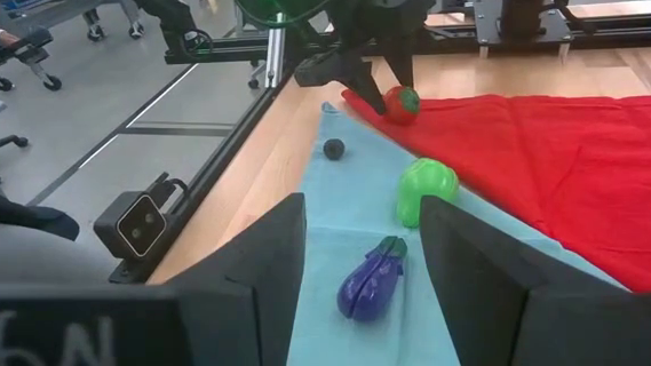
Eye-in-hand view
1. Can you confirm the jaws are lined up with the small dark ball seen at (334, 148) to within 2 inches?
No.
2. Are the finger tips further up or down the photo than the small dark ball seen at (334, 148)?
Down.
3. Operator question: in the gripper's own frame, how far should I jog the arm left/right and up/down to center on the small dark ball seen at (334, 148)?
0.2 inches left, 3.1 inches down.
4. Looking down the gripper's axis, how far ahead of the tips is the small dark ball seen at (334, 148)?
11.6 inches.
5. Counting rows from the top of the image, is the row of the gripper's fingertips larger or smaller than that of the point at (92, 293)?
Smaller.
